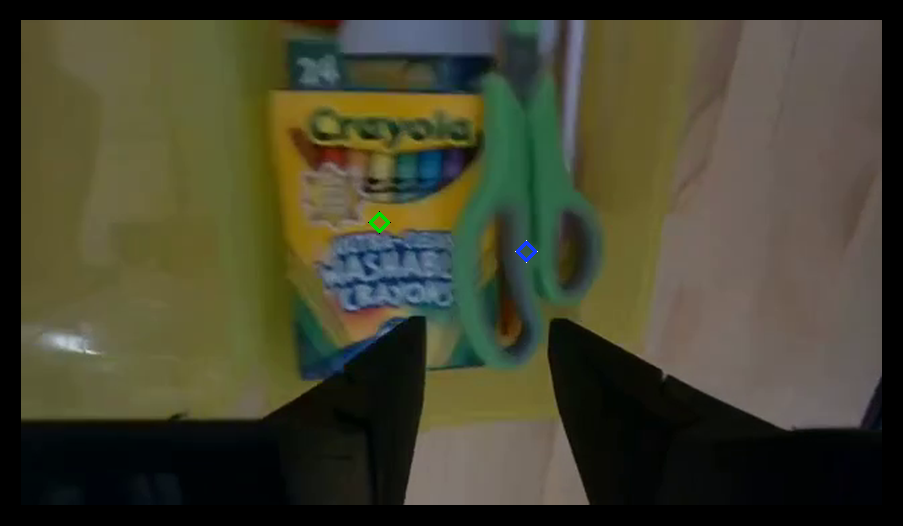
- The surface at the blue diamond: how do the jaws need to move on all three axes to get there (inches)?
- right by 0.6 in / up by 0.3 in / forward by 2.1 in
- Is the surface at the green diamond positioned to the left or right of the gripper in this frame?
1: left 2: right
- 1: left
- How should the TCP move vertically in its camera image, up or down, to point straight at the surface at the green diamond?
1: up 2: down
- 1: up
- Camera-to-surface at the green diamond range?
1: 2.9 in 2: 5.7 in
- 2: 5.7 in
